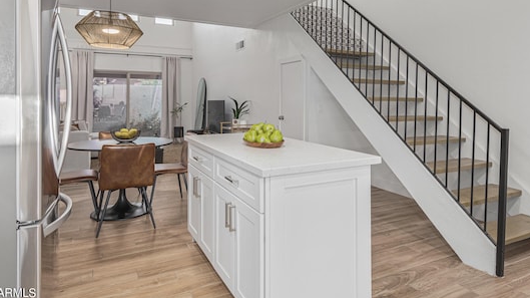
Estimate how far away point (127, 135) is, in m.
4.164
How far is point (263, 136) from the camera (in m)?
2.389
